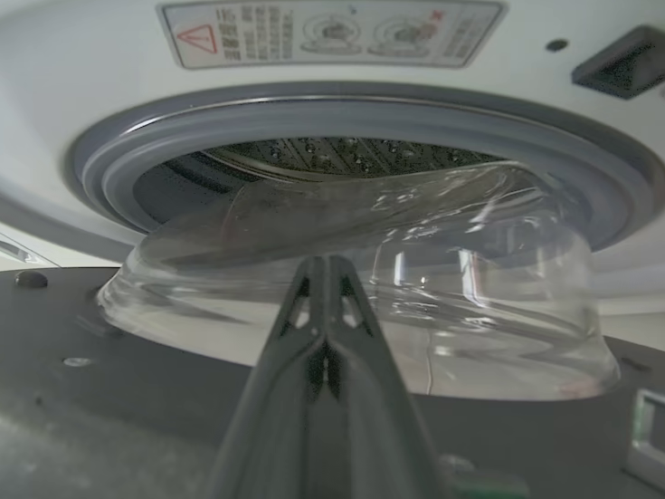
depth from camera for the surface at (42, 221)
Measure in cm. 31 centimeters
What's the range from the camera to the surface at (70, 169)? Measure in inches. 9 inches
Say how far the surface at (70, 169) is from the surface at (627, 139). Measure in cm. 25 centimeters
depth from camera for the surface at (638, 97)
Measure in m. 0.14 meters
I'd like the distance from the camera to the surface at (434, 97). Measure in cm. 15 centimeters
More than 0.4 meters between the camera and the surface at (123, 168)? no
